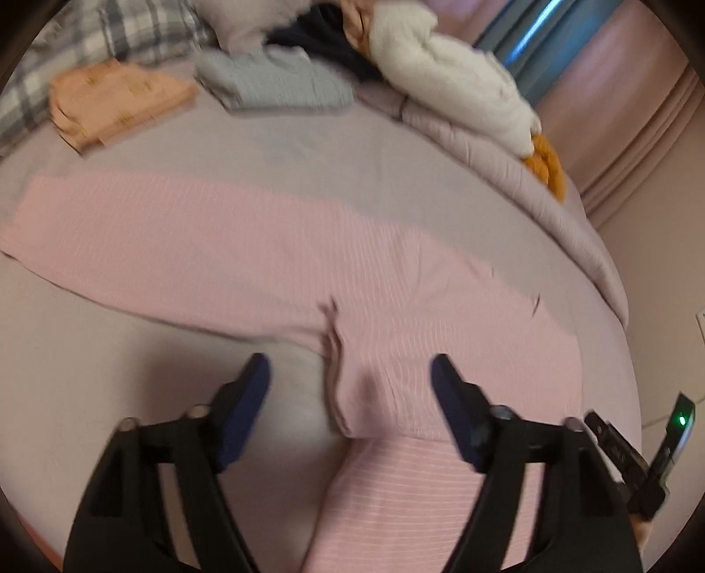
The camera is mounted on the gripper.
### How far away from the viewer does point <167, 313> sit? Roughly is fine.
about 14 cm

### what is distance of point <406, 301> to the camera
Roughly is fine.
about 22 cm

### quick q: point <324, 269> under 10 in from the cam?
yes

